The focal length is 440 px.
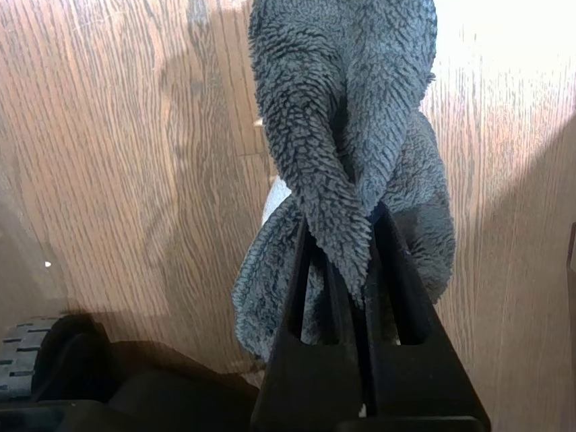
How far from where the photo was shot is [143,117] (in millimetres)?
462

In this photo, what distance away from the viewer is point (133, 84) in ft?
1.476

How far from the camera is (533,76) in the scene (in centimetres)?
43.2

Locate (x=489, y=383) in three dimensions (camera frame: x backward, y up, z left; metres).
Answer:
(-0.567, -0.227, -0.273)

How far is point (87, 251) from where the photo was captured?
528 millimetres

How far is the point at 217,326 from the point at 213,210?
158 mm

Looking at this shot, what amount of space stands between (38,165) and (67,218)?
65 mm

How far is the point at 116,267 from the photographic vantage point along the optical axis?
0.534 m

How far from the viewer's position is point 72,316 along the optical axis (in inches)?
21.09

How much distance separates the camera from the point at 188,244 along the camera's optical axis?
20.33 inches

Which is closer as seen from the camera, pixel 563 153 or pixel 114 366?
pixel 563 153

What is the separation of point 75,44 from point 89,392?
0.397 meters

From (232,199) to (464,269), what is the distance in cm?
28.7

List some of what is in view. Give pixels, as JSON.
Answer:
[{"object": "cloth", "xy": [343, 128]}]

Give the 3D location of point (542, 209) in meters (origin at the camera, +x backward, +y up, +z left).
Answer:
(-0.481, 0.007, -0.292)

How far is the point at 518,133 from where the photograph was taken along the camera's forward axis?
17.87 inches

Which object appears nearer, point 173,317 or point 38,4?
point 38,4
